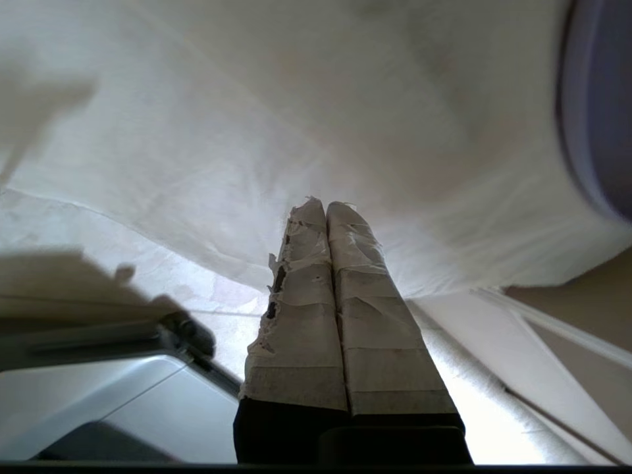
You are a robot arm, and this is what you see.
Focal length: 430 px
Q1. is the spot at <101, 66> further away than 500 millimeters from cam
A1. no

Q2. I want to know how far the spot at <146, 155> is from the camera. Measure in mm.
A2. Close to 237 millimeters.

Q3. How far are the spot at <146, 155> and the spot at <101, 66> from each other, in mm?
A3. Somewhere around 55 millimeters.

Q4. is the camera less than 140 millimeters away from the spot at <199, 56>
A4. no

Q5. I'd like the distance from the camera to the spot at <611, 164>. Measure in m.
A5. 0.25 meters from the camera.

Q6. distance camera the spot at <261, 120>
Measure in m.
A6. About 0.23 meters from the camera.

